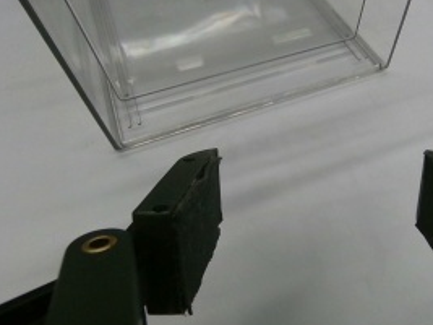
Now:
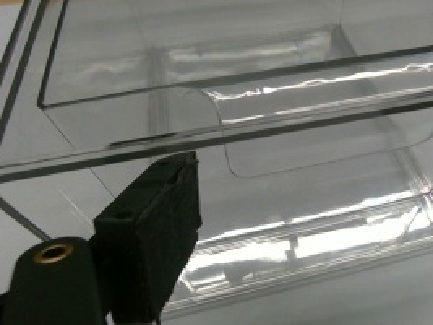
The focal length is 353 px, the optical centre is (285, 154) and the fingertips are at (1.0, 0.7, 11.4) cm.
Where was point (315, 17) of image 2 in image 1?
out of view
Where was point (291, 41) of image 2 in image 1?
out of view
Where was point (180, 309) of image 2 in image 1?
[145, 144]
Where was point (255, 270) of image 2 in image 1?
[209, 108]
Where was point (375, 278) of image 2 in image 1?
[315, 103]
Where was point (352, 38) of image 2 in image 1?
out of view
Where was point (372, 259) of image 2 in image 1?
[311, 90]
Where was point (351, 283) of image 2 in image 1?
[295, 110]
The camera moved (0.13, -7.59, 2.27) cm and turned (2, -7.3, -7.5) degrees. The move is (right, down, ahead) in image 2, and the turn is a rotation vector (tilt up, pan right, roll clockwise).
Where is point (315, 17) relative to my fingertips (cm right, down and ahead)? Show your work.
Same point in image 1: out of view, so can't triangulate
Estimated depth ≈ 27.9 cm
Right of the camera = (x - centre x) × depth / focal length = (315 - 285) × 27.9 / 353 = 2.4 cm
Down from the camera = (y - centre y) × depth / focal length = (17 - 154) × 27.9 / 353 = -10.8 cm
From the fingertips = (right, down, depth) - fingertips = (2.4, -10.8, 27.9) - (1.0, 0.7, 11.4) = (1.4, -11.5, 16.5) cm
Between the fingers? no
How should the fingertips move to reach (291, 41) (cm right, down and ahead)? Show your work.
Same point in image 1: out of view, so can't triangulate
Estimated depth ≈ 27.1 cm
Right of the camera = (x - centre x) × depth / focal length = (291 - 285) × 27.1 / 353 = 0.5 cm
Down from the camera = (y - centre y) × depth / focal length = (41 - 154) × 27.1 / 353 = -8.7 cm
From the fingertips = (right, down, depth) - fingertips = (0.5, -8.7, 27.1) - (1.0, 0.7, 11.4) = (-0.5, -9.4, 15.7) cm
Between the fingers? no
